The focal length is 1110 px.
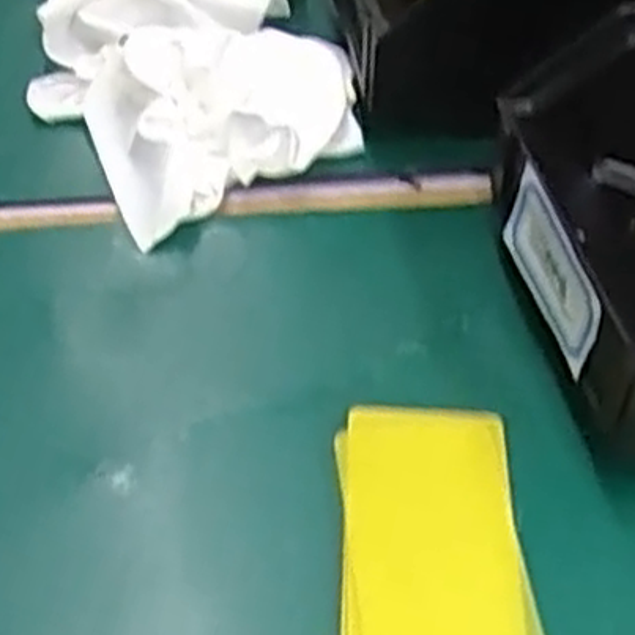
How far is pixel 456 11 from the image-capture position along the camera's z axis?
1.144ft

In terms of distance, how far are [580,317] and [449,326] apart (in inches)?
1.90

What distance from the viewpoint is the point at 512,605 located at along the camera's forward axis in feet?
0.88

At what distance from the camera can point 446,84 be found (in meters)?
0.37

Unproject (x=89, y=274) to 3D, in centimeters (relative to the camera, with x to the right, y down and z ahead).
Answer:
(-7.1, -1.3, 34.0)

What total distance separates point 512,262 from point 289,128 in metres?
0.08

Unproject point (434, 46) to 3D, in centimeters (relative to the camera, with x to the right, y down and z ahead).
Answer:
(3.8, -8.8, 36.2)

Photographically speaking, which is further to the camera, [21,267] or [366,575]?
[21,267]

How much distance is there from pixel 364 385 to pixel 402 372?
0.040 ft

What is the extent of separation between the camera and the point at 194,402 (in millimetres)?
312

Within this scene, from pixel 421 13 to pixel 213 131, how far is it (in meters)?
0.08

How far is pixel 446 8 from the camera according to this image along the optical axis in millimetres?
349

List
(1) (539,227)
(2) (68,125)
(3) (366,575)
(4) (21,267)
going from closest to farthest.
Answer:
(3) (366,575) < (1) (539,227) < (4) (21,267) < (2) (68,125)

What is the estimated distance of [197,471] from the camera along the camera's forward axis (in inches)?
11.82

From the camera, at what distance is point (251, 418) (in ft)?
1.01

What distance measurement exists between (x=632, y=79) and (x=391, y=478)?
0.428 feet

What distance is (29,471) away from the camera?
295mm

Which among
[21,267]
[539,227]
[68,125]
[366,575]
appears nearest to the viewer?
[366,575]

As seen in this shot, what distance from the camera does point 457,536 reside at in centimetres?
27.8

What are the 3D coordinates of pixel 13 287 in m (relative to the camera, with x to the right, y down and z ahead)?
(-0.094, -0.009, 0.337)

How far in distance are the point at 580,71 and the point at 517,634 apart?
0.486ft

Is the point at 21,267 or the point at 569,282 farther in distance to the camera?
the point at 21,267

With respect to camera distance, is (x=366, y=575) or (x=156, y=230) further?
(x=156, y=230)
